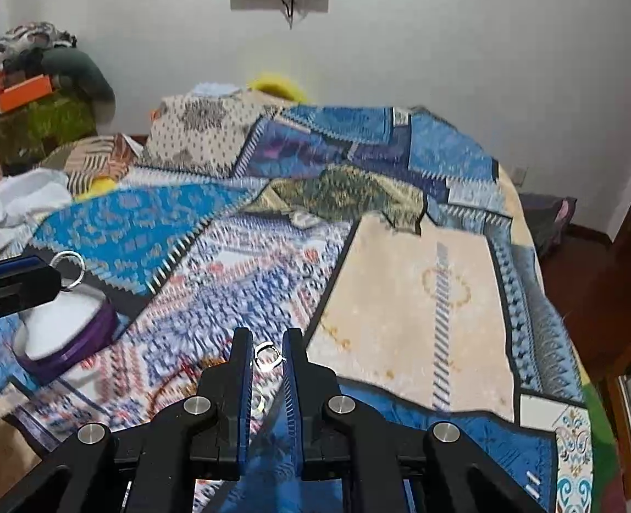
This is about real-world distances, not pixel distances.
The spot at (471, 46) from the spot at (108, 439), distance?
Approximately 161.1 centimetres.

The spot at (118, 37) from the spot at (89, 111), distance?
Approximately 44.5 centimetres.

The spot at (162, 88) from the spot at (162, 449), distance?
Approximately 175.5 centimetres.

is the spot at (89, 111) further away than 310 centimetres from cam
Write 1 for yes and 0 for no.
0

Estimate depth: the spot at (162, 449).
Approximately 6.0 centimetres.

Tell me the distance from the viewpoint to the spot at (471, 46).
Approximately 114.5 centimetres.

